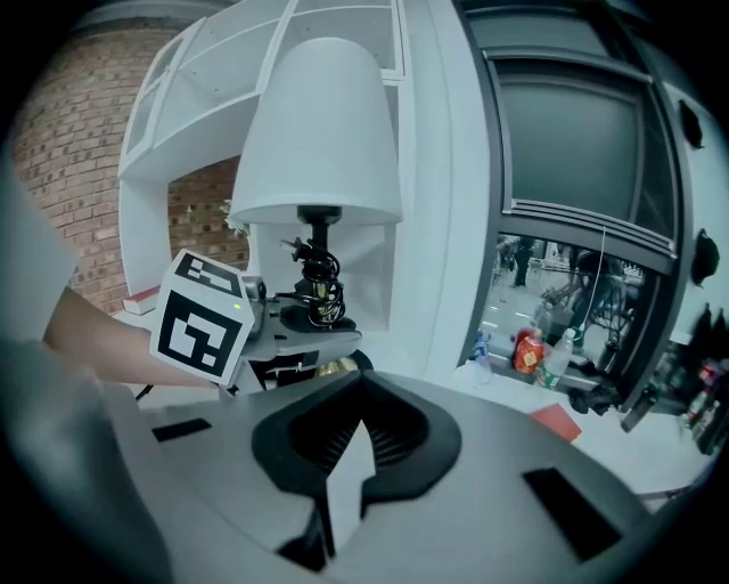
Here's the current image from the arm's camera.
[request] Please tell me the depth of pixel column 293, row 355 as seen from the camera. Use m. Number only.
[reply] 0.138
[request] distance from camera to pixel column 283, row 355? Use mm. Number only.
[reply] 124
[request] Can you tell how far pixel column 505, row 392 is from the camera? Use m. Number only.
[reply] 0.528
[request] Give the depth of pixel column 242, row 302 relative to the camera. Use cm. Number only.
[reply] 10.3
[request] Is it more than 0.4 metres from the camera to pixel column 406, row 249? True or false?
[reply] False
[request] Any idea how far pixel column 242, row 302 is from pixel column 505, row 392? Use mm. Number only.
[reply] 884
